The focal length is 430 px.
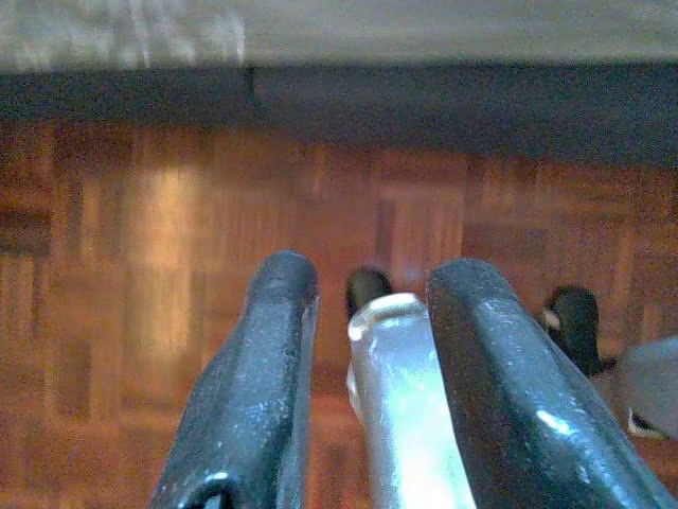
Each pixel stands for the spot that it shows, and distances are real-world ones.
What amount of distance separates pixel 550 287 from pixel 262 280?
0.658 m

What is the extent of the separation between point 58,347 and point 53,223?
205 millimetres

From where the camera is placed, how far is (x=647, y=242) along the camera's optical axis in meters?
0.642

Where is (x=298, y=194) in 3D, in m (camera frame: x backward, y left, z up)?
(-0.667, 0.069, 0.095)

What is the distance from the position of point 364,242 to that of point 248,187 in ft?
0.662

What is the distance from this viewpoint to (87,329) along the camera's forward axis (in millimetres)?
693

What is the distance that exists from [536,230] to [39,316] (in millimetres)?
814

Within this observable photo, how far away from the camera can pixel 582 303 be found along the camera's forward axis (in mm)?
563

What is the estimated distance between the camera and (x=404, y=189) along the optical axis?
0.662 meters

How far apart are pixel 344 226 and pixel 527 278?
0.291 meters

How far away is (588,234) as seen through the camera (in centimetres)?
64.9

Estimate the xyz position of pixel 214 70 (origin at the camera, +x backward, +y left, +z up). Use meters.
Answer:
(-0.390, 0.118, 0.170)

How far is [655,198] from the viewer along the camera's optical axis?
63.6 centimetres

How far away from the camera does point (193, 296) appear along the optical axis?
67.7 centimetres

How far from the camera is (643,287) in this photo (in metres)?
0.644

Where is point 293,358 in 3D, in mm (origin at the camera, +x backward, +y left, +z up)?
(-63, 7, -15)

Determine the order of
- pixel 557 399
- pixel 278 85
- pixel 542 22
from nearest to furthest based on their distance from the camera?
pixel 557 399, pixel 542 22, pixel 278 85

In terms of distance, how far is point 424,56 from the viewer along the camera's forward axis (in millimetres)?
353

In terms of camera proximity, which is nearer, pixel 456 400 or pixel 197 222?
pixel 456 400

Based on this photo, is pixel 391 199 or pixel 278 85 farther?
pixel 391 199

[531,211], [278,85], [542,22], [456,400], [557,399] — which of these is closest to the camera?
[557,399]

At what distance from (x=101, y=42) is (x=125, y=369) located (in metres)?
0.512

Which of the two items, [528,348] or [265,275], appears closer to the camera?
[528,348]
